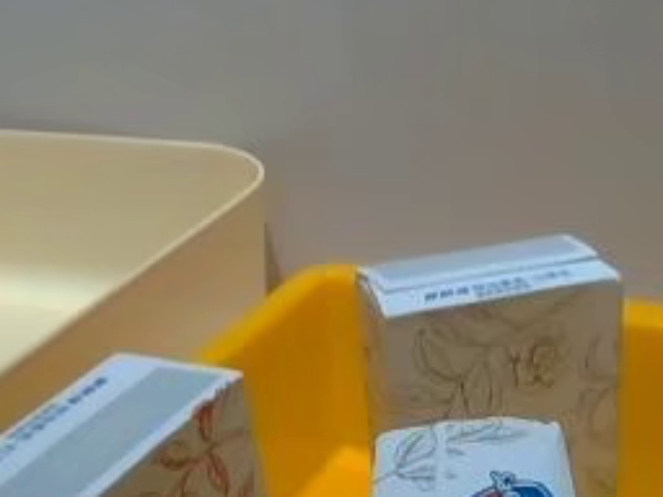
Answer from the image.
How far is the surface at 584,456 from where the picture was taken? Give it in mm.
I'd say 258 mm.

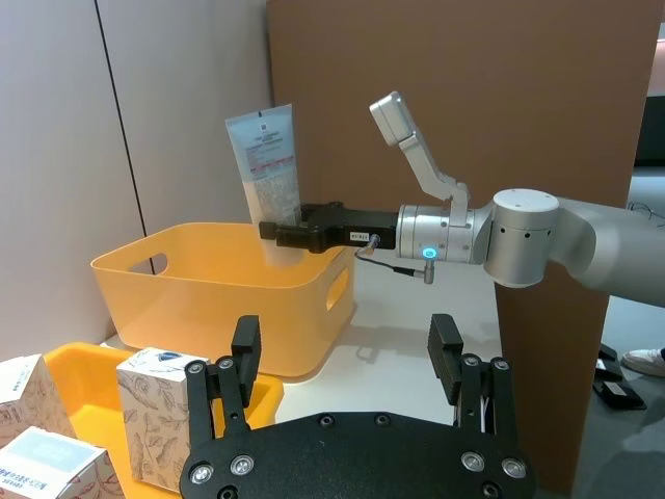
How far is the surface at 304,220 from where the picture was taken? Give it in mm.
I'd say 478 mm.

